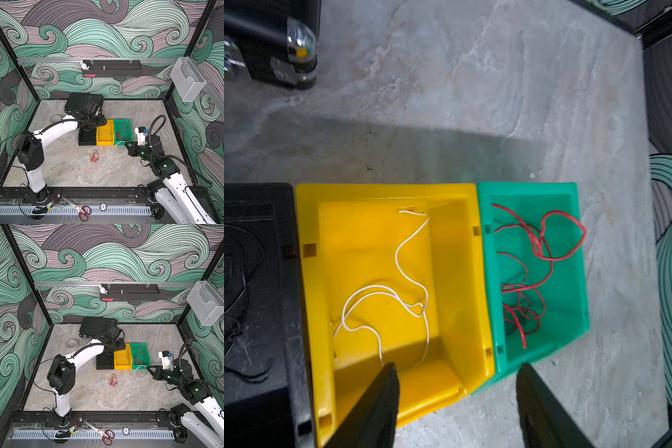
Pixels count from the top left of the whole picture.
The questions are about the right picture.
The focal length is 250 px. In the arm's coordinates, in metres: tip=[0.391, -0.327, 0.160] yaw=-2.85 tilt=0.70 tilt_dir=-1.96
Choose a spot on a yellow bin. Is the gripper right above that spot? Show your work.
Yellow bin: at (375, 194)
Spot straight below the gripper: (375, 301)
Gap right in the image ≈ -0.016 m
Gap up in the image ≈ 0.076 m
Image right, in the arm's axes = (cos(yaw), sin(yaw)) = (cos(-2.85), sin(-2.85)) = (-0.958, -0.287)
Image up, in the arm's axes = (-sin(yaw), cos(yaw)) = (0.287, -0.958)
Move = gap right × image right + gap up × image up = -0.016 × (-0.958, -0.287) + 0.076 × (0.287, -0.958) = (0.037, -0.068) m
New position = tip + move = (0.391, -0.327) + (0.037, -0.068) = (0.428, -0.395) m
Length of the move = √(0.037² + (-0.068)²) = 0.077 m
Lined up (within 0.02 m)? 0.077 ≥ 0.02, so no
